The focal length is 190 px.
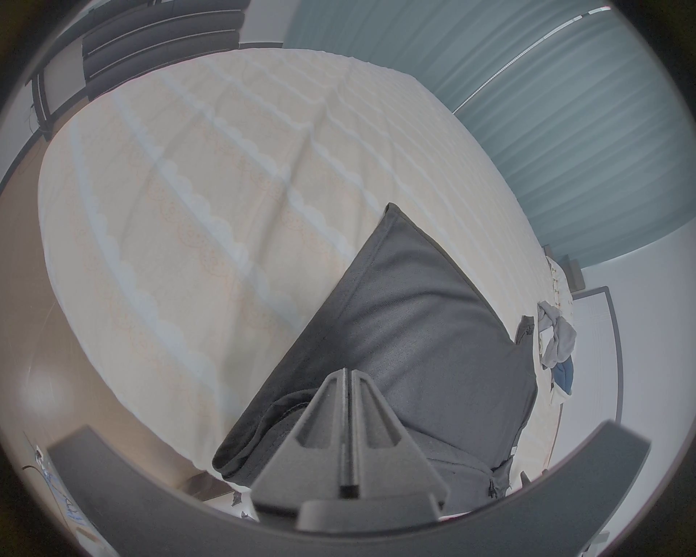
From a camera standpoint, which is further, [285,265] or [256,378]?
[285,265]

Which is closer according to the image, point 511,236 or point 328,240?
point 328,240

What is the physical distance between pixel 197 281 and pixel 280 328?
69mm

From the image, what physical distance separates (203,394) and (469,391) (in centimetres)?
28.9

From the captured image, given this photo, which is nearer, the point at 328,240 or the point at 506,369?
the point at 328,240

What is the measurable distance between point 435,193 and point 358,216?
0.613ft

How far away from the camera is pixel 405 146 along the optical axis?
0.290 meters

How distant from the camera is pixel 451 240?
0.878 feet

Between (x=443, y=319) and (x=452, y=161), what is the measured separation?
1.395 feet

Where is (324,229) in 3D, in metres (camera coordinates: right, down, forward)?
(-0.020, -0.045, 0.169)

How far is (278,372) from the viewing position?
0.120 metres

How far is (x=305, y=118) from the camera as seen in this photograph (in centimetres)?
19.8

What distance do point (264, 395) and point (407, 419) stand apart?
0.134 m

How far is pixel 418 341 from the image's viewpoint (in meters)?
0.180

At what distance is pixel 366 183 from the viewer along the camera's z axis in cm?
21.1

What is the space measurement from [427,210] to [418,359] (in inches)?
8.09

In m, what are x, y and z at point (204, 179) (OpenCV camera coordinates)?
(-0.121, -0.085, 0.126)

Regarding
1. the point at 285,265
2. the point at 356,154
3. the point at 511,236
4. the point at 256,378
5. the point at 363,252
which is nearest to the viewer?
the point at 256,378

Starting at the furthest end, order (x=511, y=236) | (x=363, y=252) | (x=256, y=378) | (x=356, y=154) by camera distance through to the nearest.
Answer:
1. (x=511, y=236)
2. (x=356, y=154)
3. (x=363, y=252)
4. (x=256, y=378)

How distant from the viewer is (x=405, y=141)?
0.299 m

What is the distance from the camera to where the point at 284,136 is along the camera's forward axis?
0.175 meters

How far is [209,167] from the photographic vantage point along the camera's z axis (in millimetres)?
130

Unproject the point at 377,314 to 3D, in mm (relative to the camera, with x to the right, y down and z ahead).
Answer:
(28, 32, 166)
